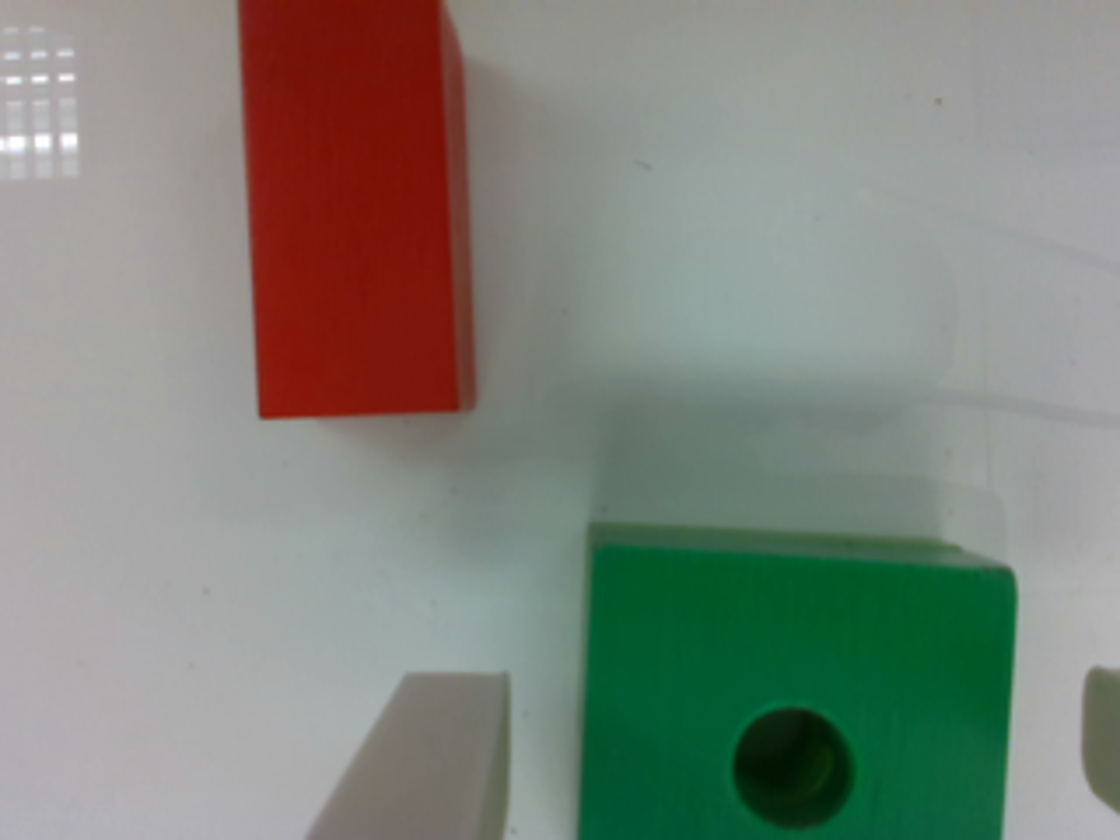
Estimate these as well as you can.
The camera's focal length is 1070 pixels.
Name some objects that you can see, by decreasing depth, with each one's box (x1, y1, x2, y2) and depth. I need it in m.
1. green block: [581, 525, 1015, 840], 0.154 m
2. red block: [242, 0, 476, 416], 0.149 m

